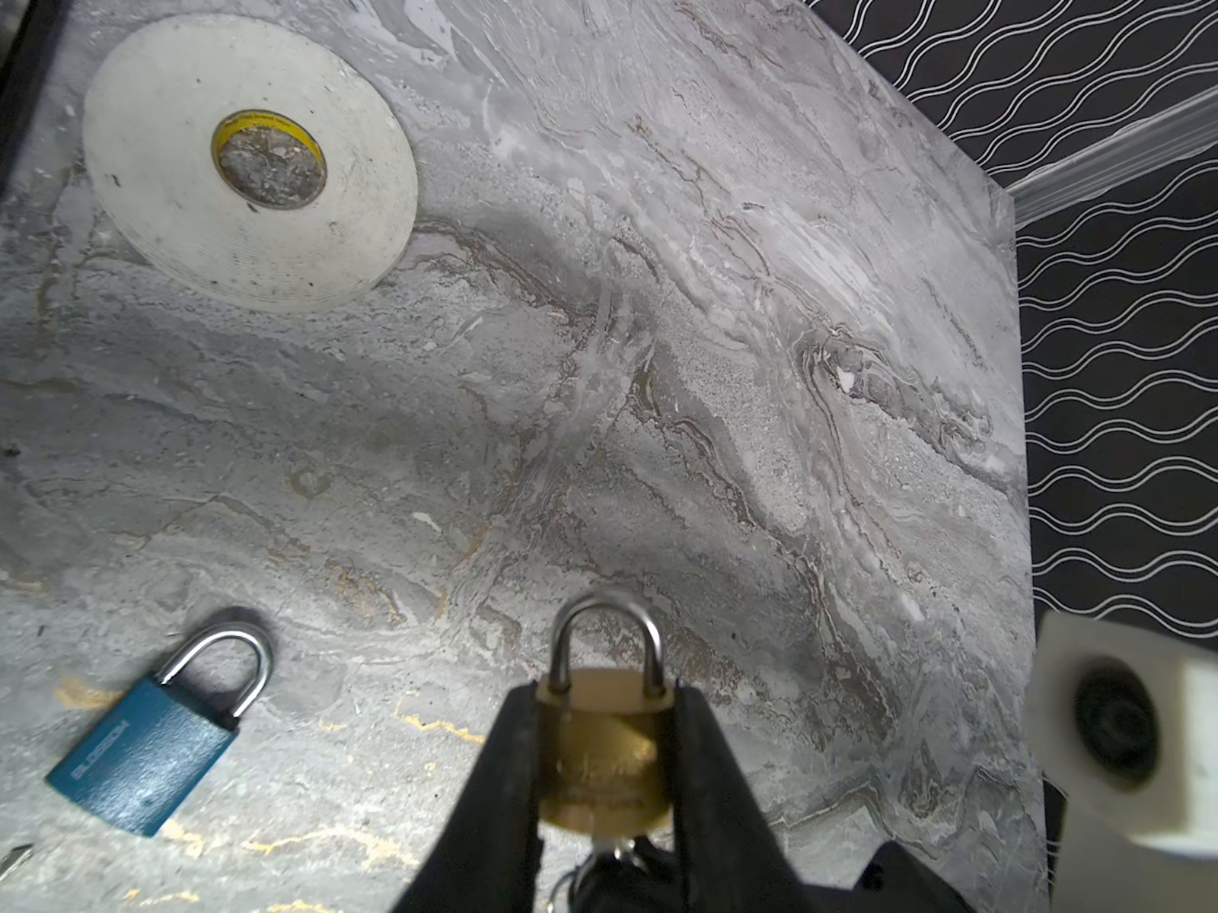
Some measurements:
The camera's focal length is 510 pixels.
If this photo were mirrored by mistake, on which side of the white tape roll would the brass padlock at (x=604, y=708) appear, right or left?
Left.
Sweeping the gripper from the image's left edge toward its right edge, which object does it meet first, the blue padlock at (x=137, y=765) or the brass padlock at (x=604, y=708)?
The blue padlock.
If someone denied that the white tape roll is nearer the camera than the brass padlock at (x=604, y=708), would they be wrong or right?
Right.
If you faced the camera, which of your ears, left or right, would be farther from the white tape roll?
Left.
